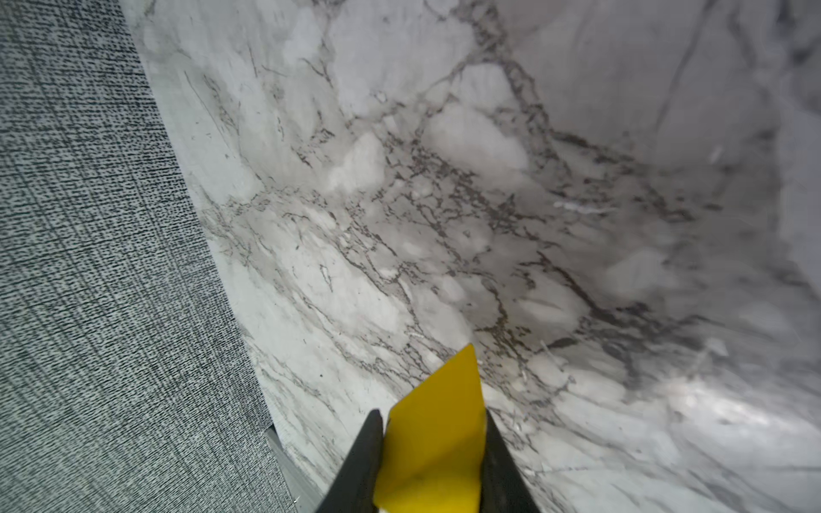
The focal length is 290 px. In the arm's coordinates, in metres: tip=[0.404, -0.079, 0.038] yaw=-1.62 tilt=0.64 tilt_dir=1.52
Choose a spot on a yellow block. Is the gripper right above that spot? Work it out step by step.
Yellow block: at (429, 478)
Spot straight below the gripper: (470, 361)
Gap right in the image ≈ 0.014 m, after correcting for the viewing angle (in raw pixels, the point is left of the landing spot)
Gap up in the image ≈ 0.015 m, after correcting for the viewing angle (in raw pixels, the point is below the landing spot)
Image right, in the arm's axes = (cos(yaw), sin(yaw)) = (cos(-1.62), sin(-1.62)) = (-0.049, -0.999)
Image up, in the arm's axes = (-sin(yaw), cos(yaw)) = (0.999, -0.049)
Move = gap right × image right + gap up × image up = 0.014 × (-0.049, -0.999) + 0.015 × (0.999, -0.049) = (0.014, -0.015) m
Target = tip + move = (0.404, -0.079) + (0.014, -0.015) = (0.418, -0.094) m
Distance to move = √(0.014² + (-0.015)²) = 0.021 m
Lined up (within 0.02 m)? 0.021 ≥ 0.02, so no
